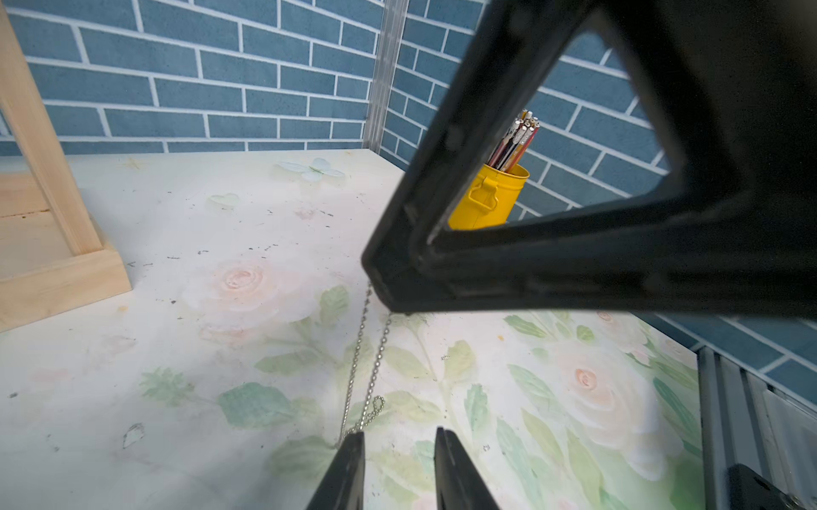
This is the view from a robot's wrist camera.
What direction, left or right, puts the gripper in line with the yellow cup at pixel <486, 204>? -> Right
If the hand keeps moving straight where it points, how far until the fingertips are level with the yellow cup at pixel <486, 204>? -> 0.345 m
